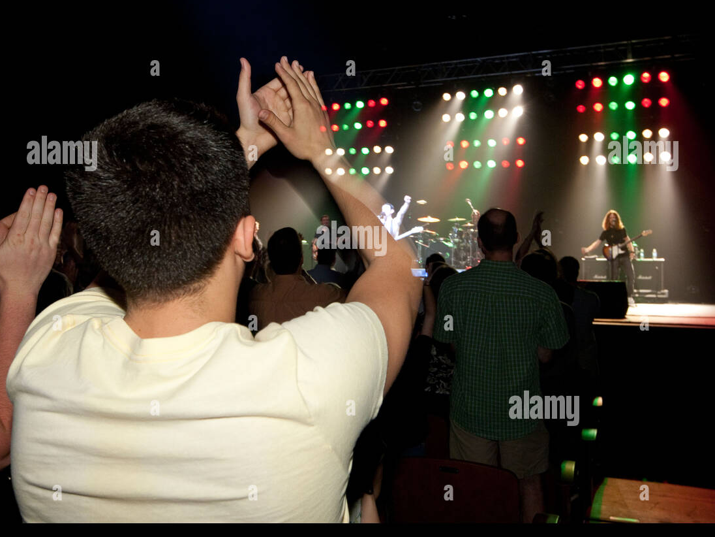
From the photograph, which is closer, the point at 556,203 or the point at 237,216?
the point at 237,216

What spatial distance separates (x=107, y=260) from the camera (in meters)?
0.83

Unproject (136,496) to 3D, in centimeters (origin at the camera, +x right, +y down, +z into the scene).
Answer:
(-32, 33, 76)

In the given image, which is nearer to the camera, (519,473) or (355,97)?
(519,473)

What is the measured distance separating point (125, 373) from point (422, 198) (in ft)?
38.0

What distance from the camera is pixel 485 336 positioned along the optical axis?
2965 mm

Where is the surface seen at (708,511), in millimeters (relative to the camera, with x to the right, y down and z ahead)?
(1466, 1015, 2228)

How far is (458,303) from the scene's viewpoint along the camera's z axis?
10.0 feet

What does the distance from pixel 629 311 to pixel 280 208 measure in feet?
25.1

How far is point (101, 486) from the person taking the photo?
77 centimetres

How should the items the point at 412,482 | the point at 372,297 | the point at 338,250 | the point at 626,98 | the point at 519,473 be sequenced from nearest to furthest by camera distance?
the point at 372,297, the point at 412,482, the point at 519,473, the point at 338,250, the point at 626,98

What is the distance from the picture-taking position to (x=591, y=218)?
11409 millimetres

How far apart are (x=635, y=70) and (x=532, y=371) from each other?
7.39m

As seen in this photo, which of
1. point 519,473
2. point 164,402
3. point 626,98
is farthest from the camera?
point 626,98

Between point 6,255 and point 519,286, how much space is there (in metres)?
2.50

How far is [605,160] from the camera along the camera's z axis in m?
10.7

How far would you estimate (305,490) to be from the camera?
30.1 inches

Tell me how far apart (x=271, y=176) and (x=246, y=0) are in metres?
7.04

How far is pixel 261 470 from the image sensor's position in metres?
0.74

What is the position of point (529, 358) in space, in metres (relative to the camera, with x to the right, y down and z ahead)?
(0.95, 0.50, 2.94)

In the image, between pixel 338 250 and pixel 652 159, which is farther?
pixel 652 159

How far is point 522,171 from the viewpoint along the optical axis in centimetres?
1151

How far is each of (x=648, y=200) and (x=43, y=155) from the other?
1087 cm
